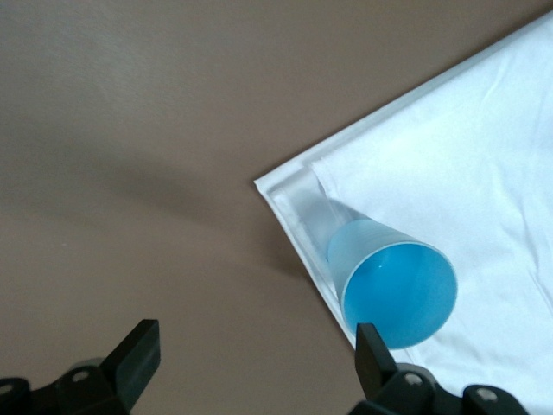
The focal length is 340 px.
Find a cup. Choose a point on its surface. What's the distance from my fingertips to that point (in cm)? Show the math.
Where the fingertips would meet: pixel (258, 337), depth ≈ 16.4 cm
Cup: pixel (399, 290), depth ≈ 24.4 cm
Forward = object depth - fingertip depth = 24.4 - 16.4 = 8.0 cm
Right of the fingertips ≈ 9.8 cm
Down from the fingertips ≈ -0.5 cm
Total distance = √(forward² + right² + down²) = √(8.0² + 9.8² + (-0.5)²) = 12.7 cm
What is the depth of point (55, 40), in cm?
22.1
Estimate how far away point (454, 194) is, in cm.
26.6
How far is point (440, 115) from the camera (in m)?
0.254
